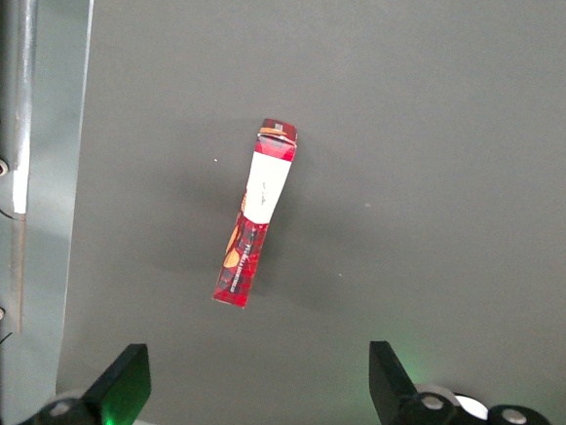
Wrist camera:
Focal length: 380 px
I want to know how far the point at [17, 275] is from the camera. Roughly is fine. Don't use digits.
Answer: One hundred fifty-two centimetres.
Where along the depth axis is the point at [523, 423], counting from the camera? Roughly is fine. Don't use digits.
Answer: Nine centimetres.
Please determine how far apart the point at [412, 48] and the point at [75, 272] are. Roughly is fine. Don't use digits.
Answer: Fifty-six centimetres.
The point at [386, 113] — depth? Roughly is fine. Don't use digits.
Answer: Forty-seven centimetres.
